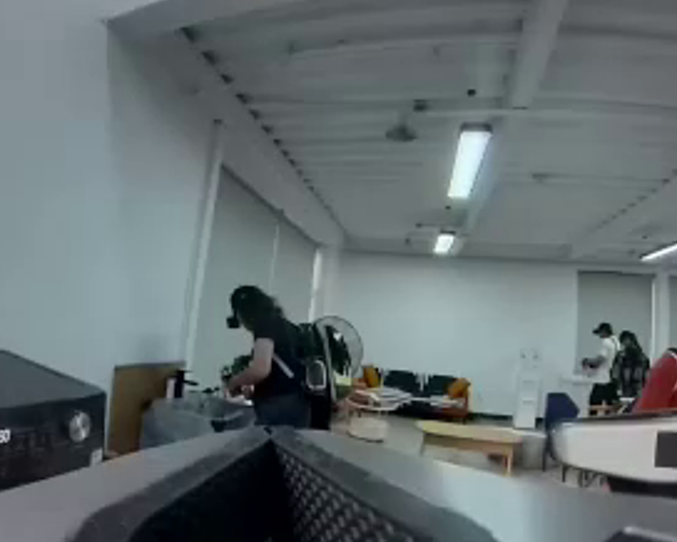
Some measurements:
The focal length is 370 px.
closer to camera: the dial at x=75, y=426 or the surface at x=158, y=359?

dial at x=75, y=426

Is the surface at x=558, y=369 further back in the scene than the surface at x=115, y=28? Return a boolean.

true

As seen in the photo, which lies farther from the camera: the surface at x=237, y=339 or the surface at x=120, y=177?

surface at x=237, y=339

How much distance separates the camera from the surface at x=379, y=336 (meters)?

6.42

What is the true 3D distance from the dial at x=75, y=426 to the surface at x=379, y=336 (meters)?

5.97

